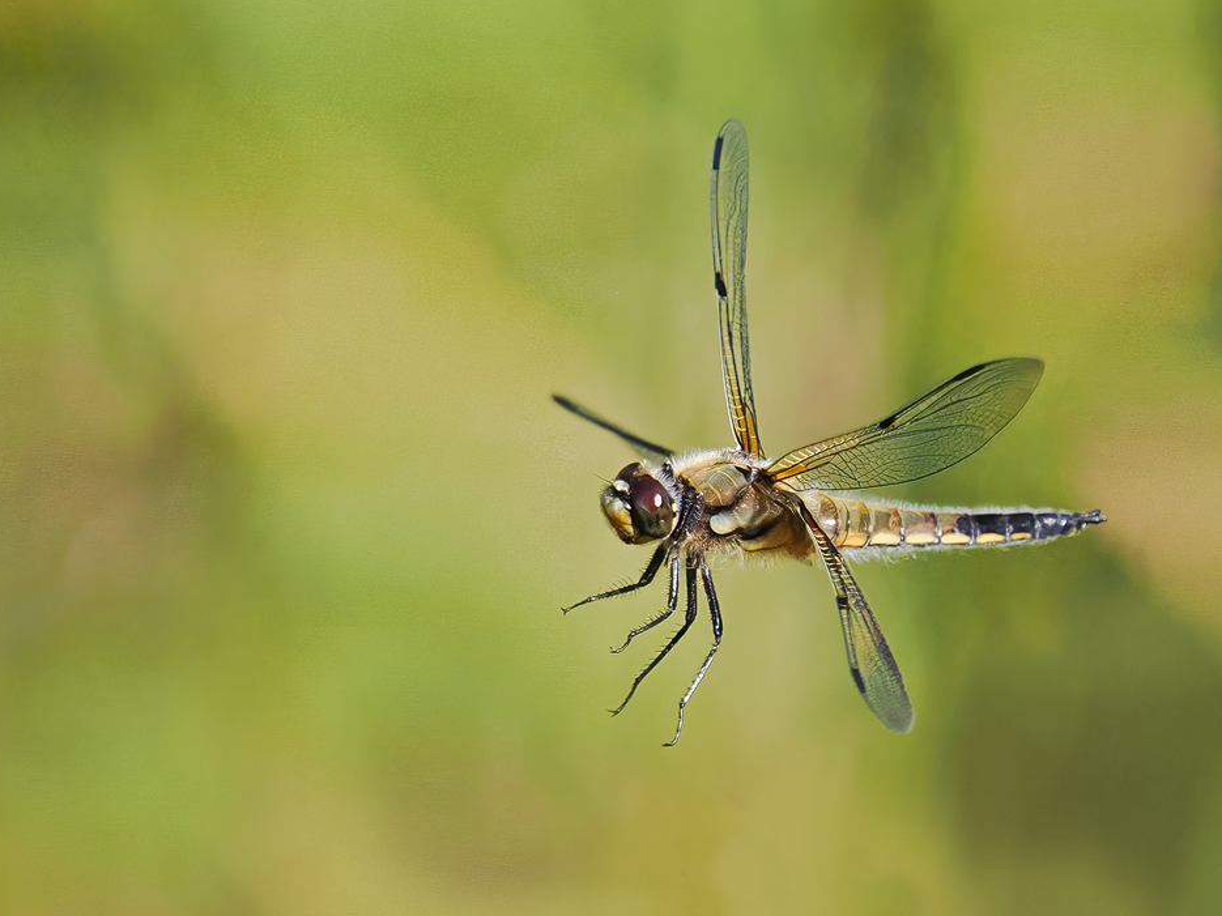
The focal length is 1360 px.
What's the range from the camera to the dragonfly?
About 12.0 centimetres
